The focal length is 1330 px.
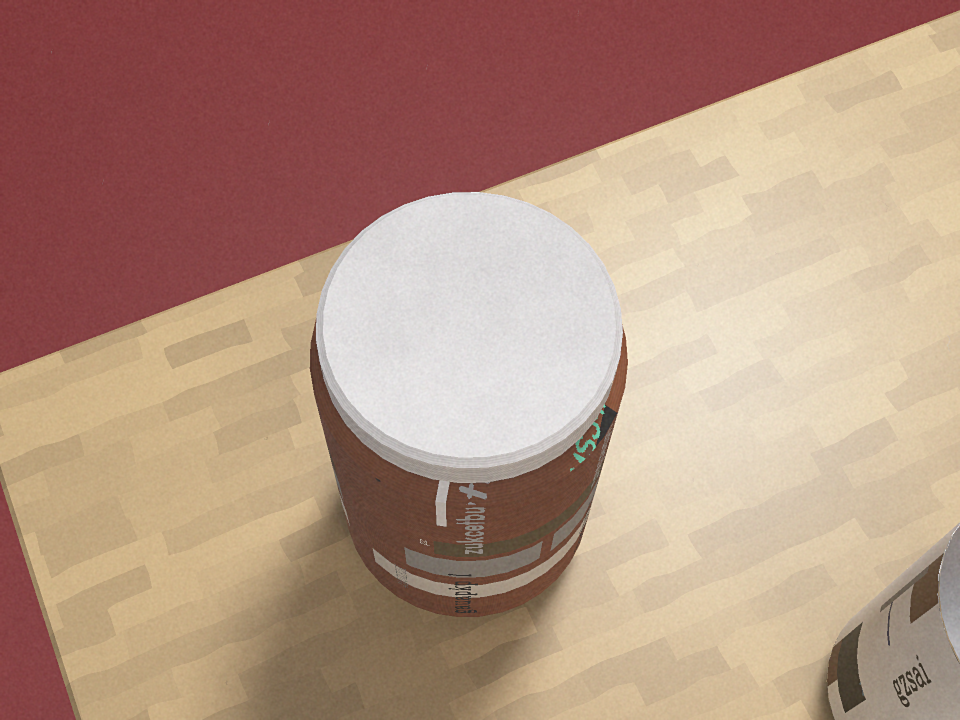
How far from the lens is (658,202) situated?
52.2 centimetres

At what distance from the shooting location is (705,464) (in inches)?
18.78

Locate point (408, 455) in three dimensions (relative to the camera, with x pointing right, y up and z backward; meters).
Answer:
(-0.017, -0.023, -0.323)

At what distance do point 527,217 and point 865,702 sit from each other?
18.4 centimetres

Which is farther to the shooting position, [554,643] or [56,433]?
[56,433]

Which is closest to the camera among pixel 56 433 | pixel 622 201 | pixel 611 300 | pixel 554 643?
pixel 611 300

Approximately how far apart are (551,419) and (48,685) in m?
1.07

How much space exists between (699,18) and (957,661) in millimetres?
1362

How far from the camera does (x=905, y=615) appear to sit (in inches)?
14.33

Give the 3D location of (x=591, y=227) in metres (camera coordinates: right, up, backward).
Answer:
(0.043, 0.051, -0.517)

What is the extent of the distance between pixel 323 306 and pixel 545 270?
58 mm

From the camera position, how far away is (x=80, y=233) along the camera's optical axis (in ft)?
4.80

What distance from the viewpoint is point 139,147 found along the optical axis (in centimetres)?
151.0

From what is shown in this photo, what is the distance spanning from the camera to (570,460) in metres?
0.34

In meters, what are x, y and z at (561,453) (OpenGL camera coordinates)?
(0.021, -0.024, -0.335)

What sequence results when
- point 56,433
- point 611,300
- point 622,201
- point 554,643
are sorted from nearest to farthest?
point 611,300
point 554,643
point 56,433
point 622,201

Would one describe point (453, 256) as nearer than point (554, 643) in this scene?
Yes

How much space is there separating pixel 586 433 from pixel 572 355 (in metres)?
0.02

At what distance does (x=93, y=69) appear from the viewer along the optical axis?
1.55 m

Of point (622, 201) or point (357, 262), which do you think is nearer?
point (357, 262)

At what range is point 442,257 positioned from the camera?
1.129 feet

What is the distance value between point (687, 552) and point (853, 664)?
0.239 feet

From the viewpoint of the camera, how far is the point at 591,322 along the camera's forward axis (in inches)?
13.27
